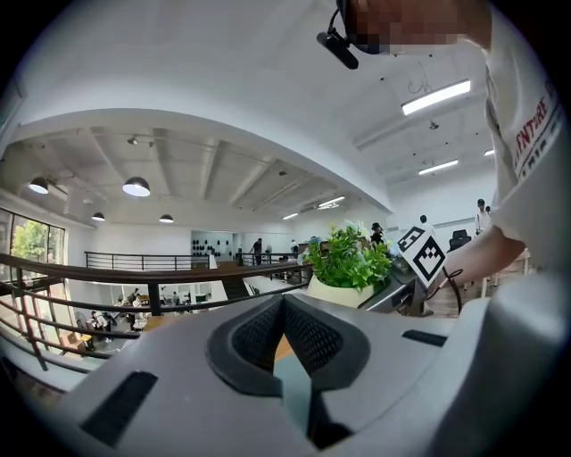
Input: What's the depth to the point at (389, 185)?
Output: Relative to the camera, the point at (389, 185) sits at a depth of 4.25 m.
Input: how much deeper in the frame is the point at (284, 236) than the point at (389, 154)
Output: Seen from the camera, the point at (284, 236) lies further off than the point at (389, 154) by about 3.00 m.
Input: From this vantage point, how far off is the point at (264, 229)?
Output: The distance from the camera to the point at (264, 229) is 5.99 m.
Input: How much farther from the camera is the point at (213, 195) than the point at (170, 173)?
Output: How much farther the point at (213, 195) is than the point at (170, 173) from the camera: 1.90 m.
